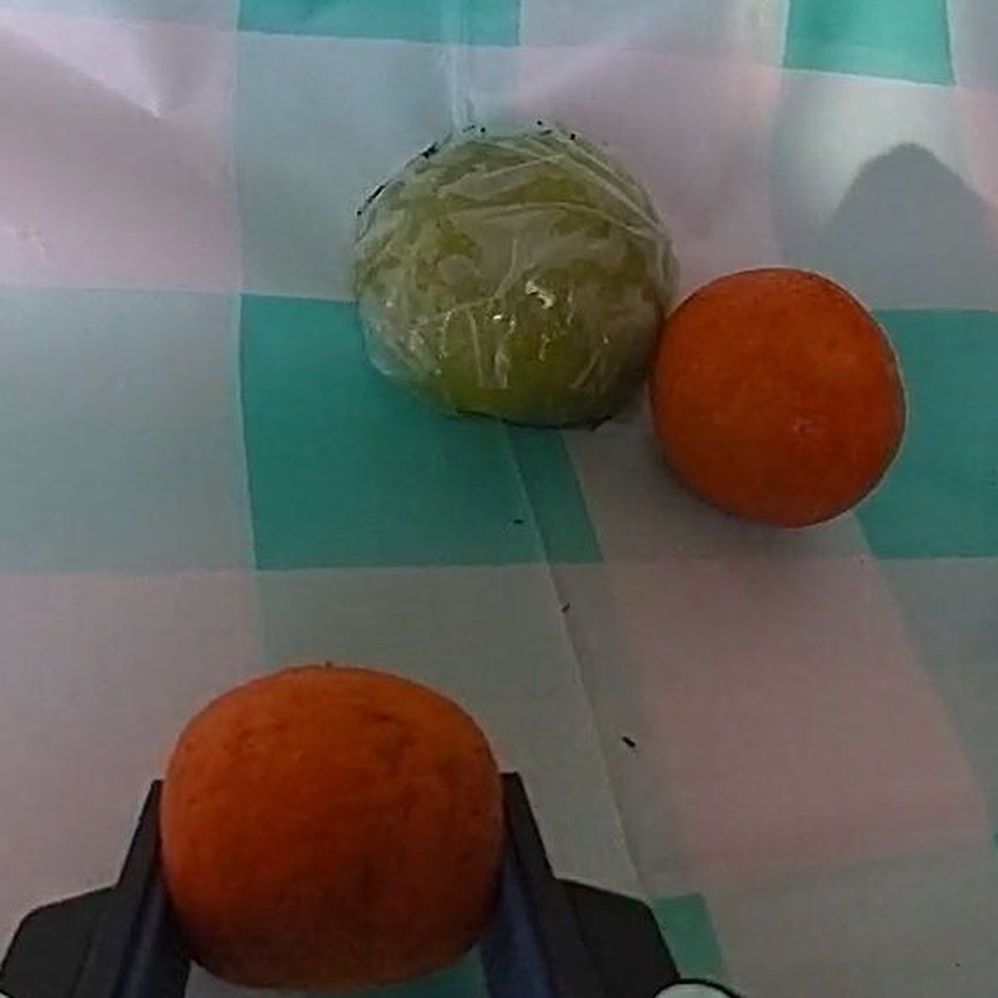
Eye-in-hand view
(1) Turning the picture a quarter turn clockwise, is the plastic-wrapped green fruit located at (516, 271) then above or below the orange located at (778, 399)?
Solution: Above
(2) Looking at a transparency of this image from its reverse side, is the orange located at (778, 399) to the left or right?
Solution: Left
